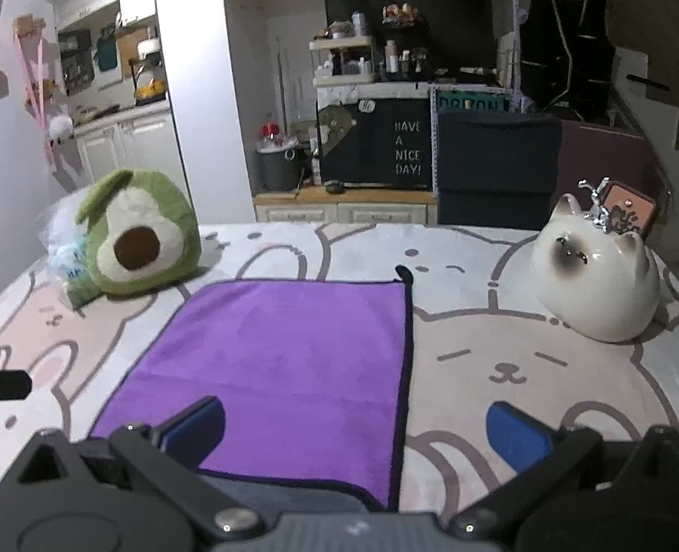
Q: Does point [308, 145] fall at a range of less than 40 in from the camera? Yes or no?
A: No.
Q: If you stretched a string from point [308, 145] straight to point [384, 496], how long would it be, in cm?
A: 230.2 cm.
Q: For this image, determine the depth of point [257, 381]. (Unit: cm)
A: 37.5 cm.
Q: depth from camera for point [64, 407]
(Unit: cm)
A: 36.1 cm.
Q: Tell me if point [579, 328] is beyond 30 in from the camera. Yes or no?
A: No.
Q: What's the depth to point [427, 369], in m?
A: 0.374 m.
